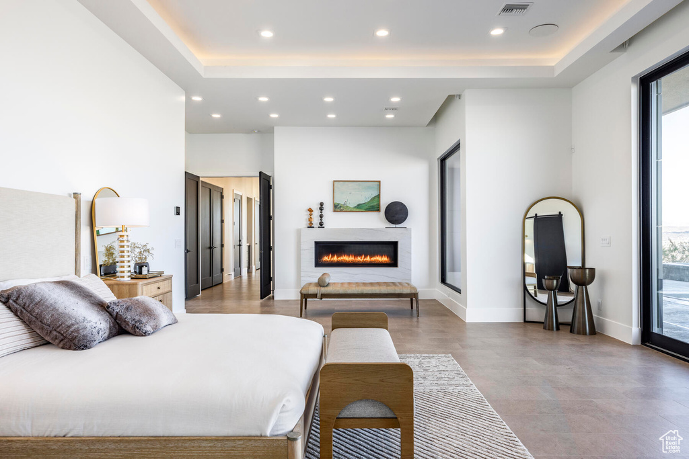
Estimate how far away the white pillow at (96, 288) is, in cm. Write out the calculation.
Opposite edges: (82, 276), (116, 299)
Actual size ≈ 26.2 cm
Size in the image = √((116 - 82)² + (299 - 276)²) = 41 px
Focal length ≈ 390 px
Distance = focal length · actual size / size in the image = 390 · 26.2 / 41 = 249.2 cm
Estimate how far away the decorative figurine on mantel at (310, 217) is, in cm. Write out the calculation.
Opposite edges: (310, 207), (310, 227)
Actual size ≈ 34.6 cm
Size in the image = 227 - 207 = 20 px
Distance = focal length · actual size / size in the image = 390 · 34.6 / 20 = 674.7 cm
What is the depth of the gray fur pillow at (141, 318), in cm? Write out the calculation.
Opposite edges: (106, 305), (177, 322)
Actual size ≈ 39.2 cm
Size in the image = √((177 - 106)² + (322 - 305)²) = 73 px
Distance = focal length · actual size / size in the image = 390 · 39.2 / 73 = 209.4 cm
